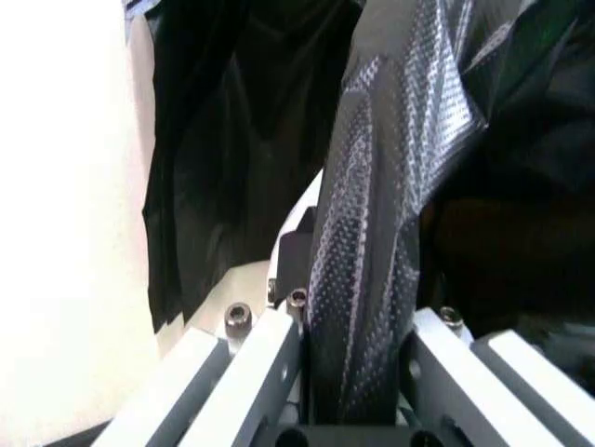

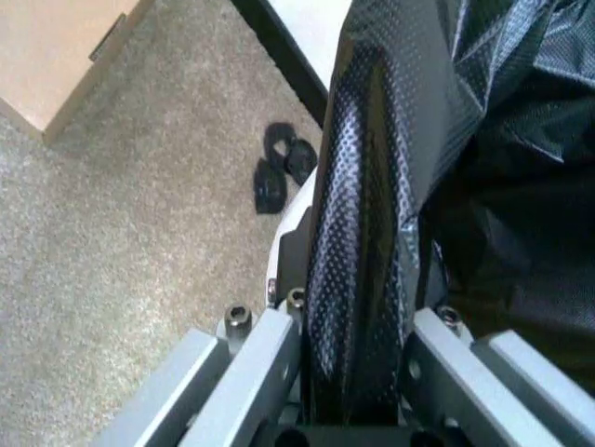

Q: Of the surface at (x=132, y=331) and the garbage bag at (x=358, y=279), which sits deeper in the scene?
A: The surface at (x=132, y=331)
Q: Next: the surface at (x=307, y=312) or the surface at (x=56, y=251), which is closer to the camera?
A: The surface at (x=307, y=312)
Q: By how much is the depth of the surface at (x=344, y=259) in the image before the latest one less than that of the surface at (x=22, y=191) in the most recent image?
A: 203 mm
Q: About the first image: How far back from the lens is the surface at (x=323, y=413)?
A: 84 mm
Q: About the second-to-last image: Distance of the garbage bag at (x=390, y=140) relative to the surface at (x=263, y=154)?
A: 316 mm
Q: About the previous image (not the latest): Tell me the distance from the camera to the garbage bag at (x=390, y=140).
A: 76 mm
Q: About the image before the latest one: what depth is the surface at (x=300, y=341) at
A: 89 mm
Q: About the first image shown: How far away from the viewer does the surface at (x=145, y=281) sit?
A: 368 mm
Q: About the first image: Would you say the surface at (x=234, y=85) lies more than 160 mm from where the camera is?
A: Yes
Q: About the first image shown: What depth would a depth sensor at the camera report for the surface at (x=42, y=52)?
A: 261 mm
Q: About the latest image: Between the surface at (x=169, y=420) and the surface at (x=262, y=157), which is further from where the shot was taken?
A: The surface at (x=262, y=157)
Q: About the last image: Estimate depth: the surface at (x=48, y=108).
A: 252 mm
